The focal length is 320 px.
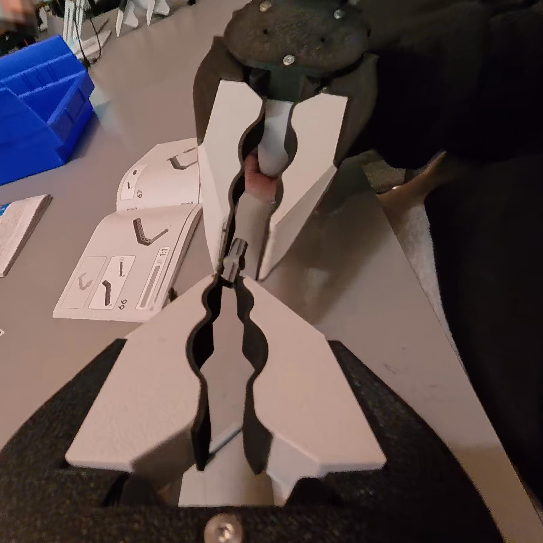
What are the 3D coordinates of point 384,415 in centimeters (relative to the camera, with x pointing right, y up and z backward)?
(2.5, -3.4, -7.5)

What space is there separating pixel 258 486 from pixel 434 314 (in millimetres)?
134

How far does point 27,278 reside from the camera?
0.943 feet

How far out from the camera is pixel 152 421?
65 millimetres

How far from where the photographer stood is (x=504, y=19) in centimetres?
24.3

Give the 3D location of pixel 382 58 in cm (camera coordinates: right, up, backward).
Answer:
(6.6, 13.2, -24.3)

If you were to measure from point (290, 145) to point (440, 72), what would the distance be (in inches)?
5.13

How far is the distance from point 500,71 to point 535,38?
0.070 ft

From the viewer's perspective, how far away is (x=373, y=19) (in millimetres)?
1214

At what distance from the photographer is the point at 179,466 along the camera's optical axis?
63mm

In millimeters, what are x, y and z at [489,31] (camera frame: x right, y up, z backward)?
(126, 140, -240)

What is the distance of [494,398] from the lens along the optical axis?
0.578 feet

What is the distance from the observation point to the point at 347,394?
79mm

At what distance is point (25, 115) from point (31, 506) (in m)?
0.486

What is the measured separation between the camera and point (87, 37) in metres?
1.143

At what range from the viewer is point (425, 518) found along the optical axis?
0.055m
